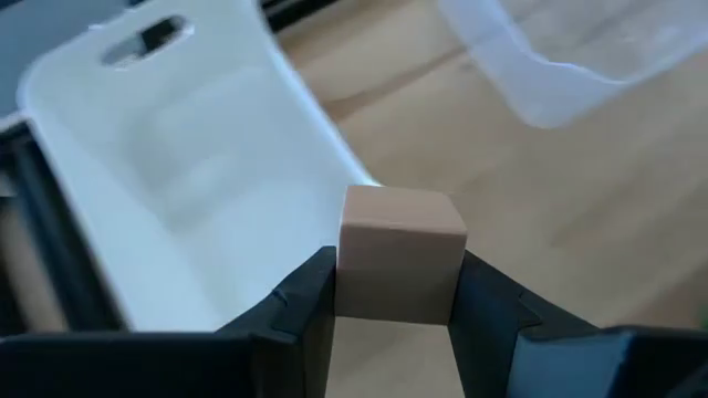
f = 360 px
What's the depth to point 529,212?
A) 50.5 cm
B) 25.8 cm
B
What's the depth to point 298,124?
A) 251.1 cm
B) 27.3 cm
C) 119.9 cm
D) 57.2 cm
B
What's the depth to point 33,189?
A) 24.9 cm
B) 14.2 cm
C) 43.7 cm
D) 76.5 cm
A
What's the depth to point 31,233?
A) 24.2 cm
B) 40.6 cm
A
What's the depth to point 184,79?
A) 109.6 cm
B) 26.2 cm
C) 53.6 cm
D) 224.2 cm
B
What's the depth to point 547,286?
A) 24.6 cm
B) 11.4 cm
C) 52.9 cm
A
